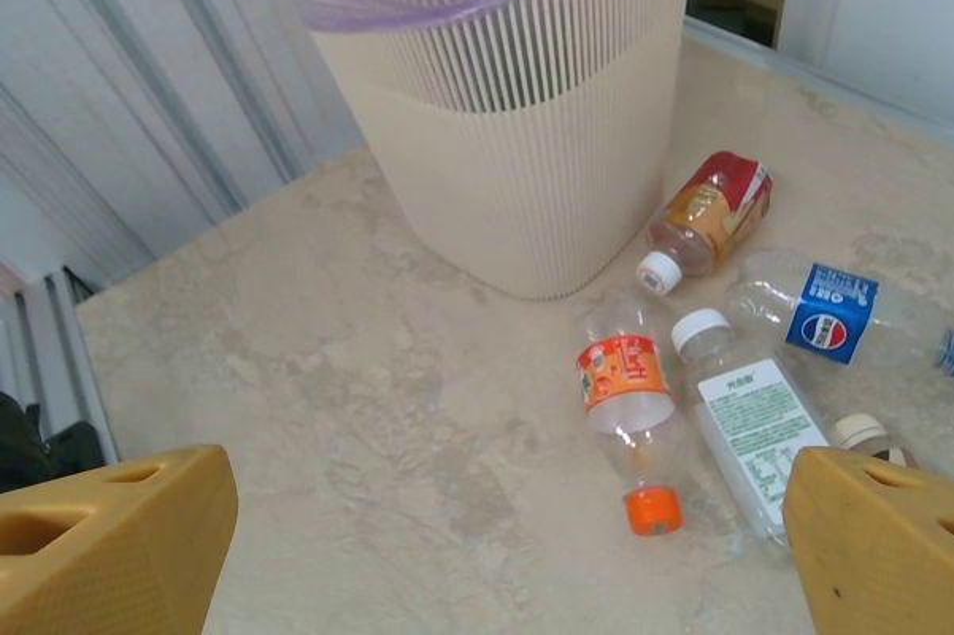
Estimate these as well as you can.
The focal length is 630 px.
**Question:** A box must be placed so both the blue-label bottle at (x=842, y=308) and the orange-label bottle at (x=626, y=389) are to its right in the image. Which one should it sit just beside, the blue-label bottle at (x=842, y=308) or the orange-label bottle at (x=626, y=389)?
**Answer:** the orange-label bottle

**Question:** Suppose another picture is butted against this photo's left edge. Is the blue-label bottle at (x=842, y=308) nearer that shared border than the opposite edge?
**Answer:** no

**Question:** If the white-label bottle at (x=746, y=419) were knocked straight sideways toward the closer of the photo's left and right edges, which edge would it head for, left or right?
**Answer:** right

